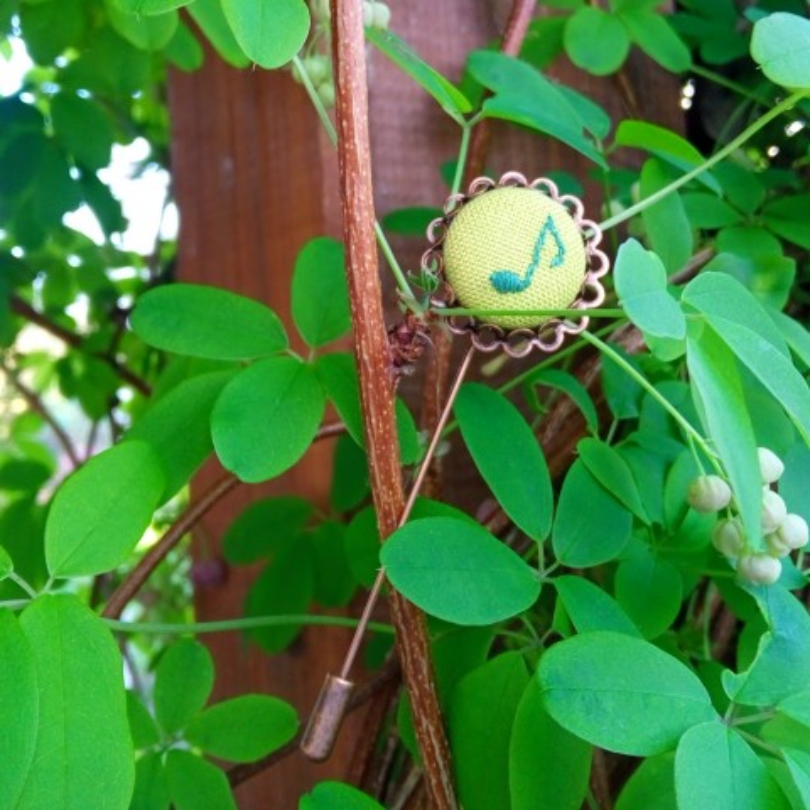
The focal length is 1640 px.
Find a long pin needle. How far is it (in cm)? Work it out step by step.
Pixel: (341, 684)
Opposite edges: (311, 758), (473, 346)
Apparent size = √((473 - 311)² + (758 - 346)²) = 443 px
Real size ≈ 6.5 cm
Depth = focal length × real size / apparent size = 1640 × 6.5 / 443 = 24.1 cm
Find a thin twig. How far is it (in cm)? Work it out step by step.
Pixel: (183, 530)
Opposite edges: (102, 615), (341, 422)
Apparent size = √((341 - 102)² + (615 - 422)²) = 307 px
Real size ≈ 5.4 cm
Depth = focal length × real size / apparent size = 1640 × 5.4 / 307 = 28.8 cm
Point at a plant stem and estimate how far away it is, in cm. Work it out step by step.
Pixel: (237, 625)
Opposite edges: (108, 625), (388, 625)
Apparent size = 388 - 108 = 280 px
Real size ≈ 4.4 cm
Depth = focal length × real size / apparent size = 1640 × 4.4 / 280 = 25.8 cm
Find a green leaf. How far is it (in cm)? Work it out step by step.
Pixel: (728, 421)
Opposite edges: (701, 329), (758, 544)
Apparent size = √((758 - 701)² + (544 - 329)²) = 222 px
Real size ≈ 2.8 cm
Depth = focal length × real size / apparent size = 1640 × 2.8 / 222 = 20.7 cm
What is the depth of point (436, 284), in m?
0.238
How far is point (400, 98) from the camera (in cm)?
35.3
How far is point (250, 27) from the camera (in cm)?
22.4
